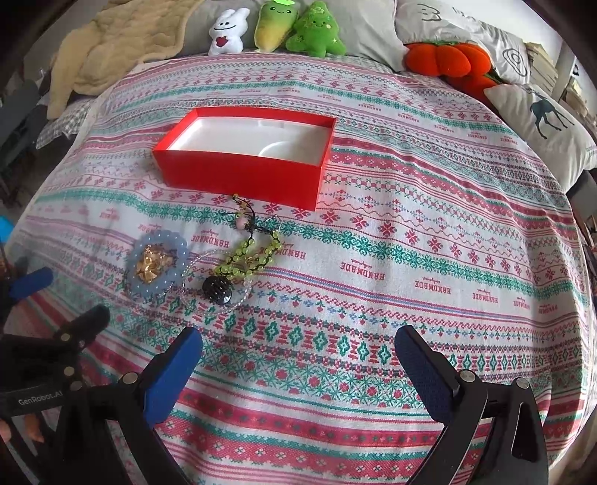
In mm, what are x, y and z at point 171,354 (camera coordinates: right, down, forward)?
(-52, 37, 78)

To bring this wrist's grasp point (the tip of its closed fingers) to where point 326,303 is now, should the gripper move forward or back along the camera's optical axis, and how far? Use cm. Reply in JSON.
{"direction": "forward", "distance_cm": 4.8}

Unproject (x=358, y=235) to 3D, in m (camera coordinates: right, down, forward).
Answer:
(0.054, -0.024, 0.203)

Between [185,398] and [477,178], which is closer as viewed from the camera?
[185,398]

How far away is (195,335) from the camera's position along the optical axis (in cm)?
9.8

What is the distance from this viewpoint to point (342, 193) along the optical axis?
22.7cm

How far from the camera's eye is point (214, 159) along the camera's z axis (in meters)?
0.182

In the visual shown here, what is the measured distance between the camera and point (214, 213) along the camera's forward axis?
0.208 meters

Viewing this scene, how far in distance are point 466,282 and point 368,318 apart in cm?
11.5

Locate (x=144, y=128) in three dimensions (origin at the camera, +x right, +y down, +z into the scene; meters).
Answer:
(-0.259, -0.224, 0.272)

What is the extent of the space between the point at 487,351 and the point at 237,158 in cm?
29.2

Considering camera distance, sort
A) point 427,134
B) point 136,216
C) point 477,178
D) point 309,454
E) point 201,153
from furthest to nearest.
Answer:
point 427,134
point 477,178
point 136,216
point 201,153
point 309,454

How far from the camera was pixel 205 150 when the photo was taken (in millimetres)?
204

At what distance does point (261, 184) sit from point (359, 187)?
105 mm

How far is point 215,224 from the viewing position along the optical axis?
203mm

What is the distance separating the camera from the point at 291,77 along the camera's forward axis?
320 mm

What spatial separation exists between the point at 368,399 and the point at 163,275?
7.66 inches

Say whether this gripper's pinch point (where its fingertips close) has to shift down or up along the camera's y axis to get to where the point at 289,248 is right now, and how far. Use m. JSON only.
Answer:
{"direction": "up", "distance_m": 0.049}

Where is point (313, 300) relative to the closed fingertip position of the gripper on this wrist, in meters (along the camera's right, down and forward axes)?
(0.010, -0.007, 0.048)

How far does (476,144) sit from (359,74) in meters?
0.261

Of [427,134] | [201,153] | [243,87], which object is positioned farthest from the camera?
[243,87]

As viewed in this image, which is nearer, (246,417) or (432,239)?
(246,417)

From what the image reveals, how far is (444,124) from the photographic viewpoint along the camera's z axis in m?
0.300

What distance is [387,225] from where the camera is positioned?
20.8 centimetres

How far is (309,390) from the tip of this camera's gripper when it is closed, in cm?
4.9

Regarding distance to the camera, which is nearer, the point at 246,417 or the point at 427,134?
the point at 246,417

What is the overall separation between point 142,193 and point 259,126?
0.506 ft
